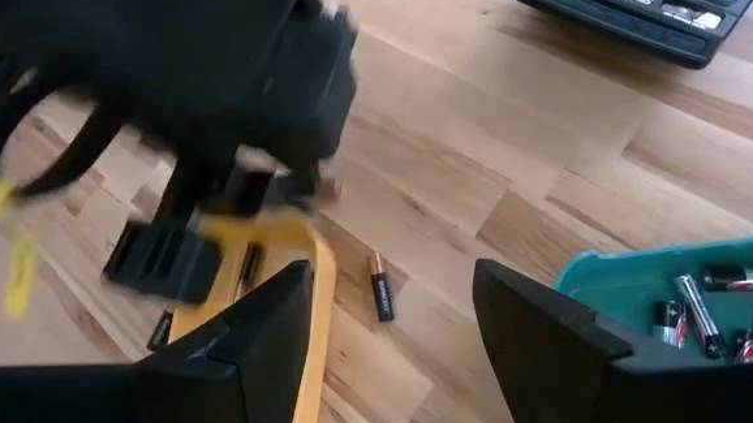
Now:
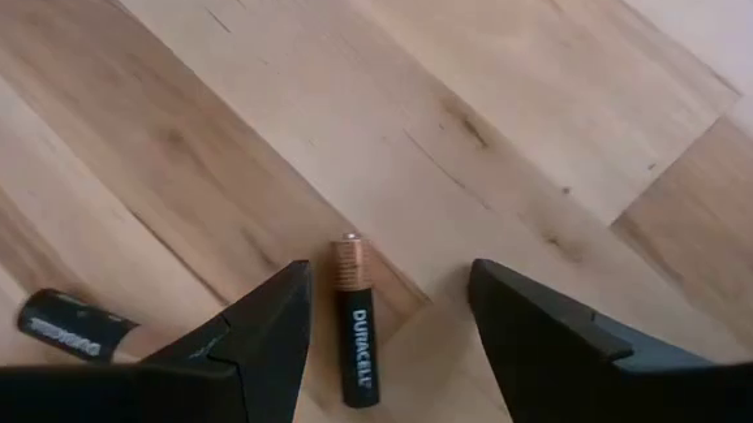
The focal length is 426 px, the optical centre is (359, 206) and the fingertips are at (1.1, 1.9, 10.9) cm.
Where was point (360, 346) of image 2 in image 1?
[382, 295]
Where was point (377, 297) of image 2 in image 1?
[388, 277]
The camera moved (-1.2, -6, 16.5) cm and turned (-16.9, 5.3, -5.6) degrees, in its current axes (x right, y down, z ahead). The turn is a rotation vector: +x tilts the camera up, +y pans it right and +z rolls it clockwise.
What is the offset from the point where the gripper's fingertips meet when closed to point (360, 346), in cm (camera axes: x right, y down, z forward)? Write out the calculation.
Match in image 1: (382, 295)
Lens distortion: small
Corrected for the turn = (382, 295) rotated by (16.9, -5.3, 5.6) degrees = (340, 168)
Shift in y = 168 - 346 = -178 px
Pixels from centre = 168 - 206 = -38 px
Depth = (focal length * move down - pixels from centre * move ahead) / shift = (426 * (-6) - (-38) * 16.5) / (-178) = (-2556 - (-627)) / (-178) = -1929 / (-178) = 10.8 cm
Right of the camera = (x - centre x) * depth / focal length = (360 - 359) * 10.8 / 426 = 0.0 cm
Down from the camera = (y - centre y) * depth / focal length = (346 - 206) * 10.8 / 426 = 3.5 cm
Offset = (right, down, depth) - fingertips = (0.0, 3.5, 10.8) - (1.1, 1.9, 10.9) = (-1.1, 1.6, -0.1) cm
Is that point where the fingertips would close? maybe
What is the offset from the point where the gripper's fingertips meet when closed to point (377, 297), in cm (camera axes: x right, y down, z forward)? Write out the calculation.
Match in image 1: (388, 277)
Lens distortion: small
Corrected for the turn = (388, 277) rotated by (16.9, -5.3, 5.6) degrees = (347, 151)
Shift in y = 151 - 297 = -146 px
Pixels from centre = 151 - 206 = -55 px
Depth = (focal length * move down - pixels from centre * move ahead) / shift = (426 * (-6) - (-55) * 16.5) / (-146) = (-2556 - (-907.5)) / (-146) = -1648.5 / (-146) = 11.3 cm
Right of the camera = (x - centre x) * depth / focal length = (377 - 359) * 11.3 / 426 = 0.5 cm
Down from the camera = (y - centre y) * depth / focal length = (297 - 206) * 11.3 / 426 = 2.4 cm
Offset = (right, down, depth) - fingertips = (0.5, 2.4, 11.3) - (1.1, 1.9, 10.9) = (-0.6, 0.5, 0.4) cm
Is that point where the fingertips would close? yes
